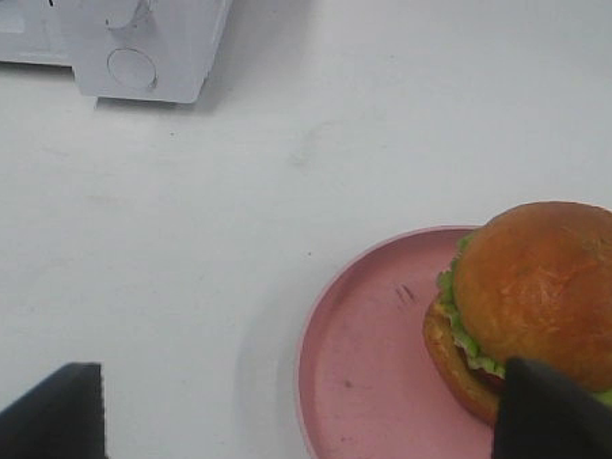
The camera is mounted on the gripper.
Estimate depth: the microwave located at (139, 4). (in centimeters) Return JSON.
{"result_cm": 45.4}
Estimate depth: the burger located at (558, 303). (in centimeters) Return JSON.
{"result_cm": 31.1}
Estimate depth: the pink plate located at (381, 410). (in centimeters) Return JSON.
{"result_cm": 37.2}
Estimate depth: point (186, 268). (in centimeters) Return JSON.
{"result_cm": 44.0}
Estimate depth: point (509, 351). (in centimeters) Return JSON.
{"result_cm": 31.9}
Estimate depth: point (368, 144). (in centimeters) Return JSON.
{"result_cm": 52.5}
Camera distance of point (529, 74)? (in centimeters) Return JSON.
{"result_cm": 59.3}
